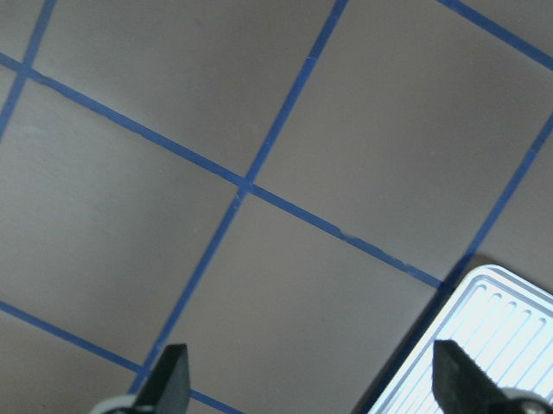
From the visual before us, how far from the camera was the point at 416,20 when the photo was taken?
37.2 cm

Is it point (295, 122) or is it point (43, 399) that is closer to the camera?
point (295, 122)

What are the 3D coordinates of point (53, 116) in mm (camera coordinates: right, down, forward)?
(-219, -89, 389)

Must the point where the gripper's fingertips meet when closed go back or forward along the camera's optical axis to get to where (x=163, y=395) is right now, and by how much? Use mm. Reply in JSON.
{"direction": "back", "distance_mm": 46}

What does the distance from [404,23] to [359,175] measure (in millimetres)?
147

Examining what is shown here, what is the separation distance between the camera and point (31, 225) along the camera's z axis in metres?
0.411

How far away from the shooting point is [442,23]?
1.223ft

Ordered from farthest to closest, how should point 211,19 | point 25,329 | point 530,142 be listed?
point 25,329 > point 530,142 > point 211,19

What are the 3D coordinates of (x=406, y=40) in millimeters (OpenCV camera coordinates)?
(120, -157, 376)

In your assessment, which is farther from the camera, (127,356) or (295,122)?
(127,356)

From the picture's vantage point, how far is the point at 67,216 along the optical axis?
16.11 inches

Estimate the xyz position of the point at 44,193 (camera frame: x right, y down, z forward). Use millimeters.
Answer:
(-236, -14, 405)

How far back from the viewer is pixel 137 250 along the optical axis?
0.417 meters

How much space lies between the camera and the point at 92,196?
0.405 metres

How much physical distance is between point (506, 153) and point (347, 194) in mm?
162

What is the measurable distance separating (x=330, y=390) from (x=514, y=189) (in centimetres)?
29.2

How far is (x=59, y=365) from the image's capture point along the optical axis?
17.46 inches

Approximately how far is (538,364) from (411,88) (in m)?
0.337

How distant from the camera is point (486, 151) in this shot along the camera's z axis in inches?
15.64

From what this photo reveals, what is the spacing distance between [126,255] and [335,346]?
0.801 feet

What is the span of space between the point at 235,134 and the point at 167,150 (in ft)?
0.227

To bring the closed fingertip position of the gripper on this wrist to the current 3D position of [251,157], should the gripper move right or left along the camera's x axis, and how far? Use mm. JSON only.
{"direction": "left", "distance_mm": 38}

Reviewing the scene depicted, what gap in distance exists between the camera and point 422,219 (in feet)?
1.349

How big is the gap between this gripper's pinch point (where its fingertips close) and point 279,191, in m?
0.256

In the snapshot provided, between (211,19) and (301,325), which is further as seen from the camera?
(301,325)

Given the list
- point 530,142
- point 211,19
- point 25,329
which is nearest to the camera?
point 211,19

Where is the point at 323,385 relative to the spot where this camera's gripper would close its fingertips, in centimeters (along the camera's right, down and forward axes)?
(3.9, 14.4, 29.1)
